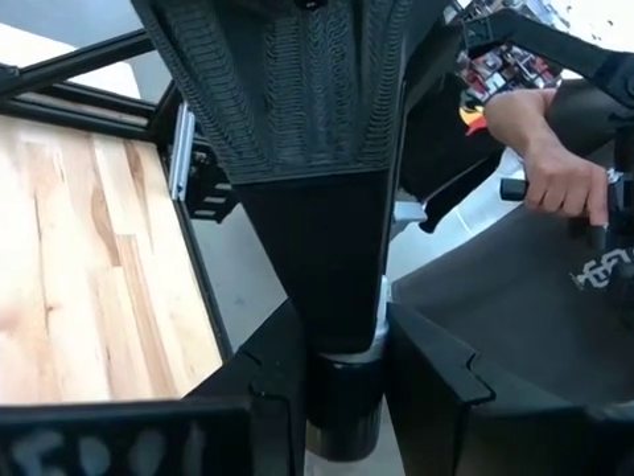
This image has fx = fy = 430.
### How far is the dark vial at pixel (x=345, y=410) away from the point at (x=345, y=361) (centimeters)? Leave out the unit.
1.3

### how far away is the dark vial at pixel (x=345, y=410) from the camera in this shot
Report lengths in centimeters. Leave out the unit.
9.0

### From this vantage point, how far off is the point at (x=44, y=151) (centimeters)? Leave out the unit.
53.4

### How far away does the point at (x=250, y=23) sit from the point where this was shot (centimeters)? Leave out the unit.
5.4

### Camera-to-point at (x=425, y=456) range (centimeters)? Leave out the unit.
7.7

